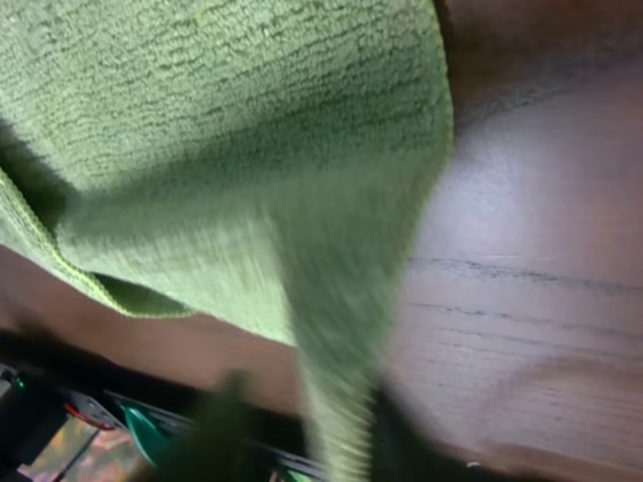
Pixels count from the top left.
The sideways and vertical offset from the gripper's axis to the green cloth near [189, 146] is 3.3 cm to the left and 4.2 cm up.
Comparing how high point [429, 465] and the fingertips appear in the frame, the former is lower.
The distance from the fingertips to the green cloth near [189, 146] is 7.9 cm.
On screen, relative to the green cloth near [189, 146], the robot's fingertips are lower.
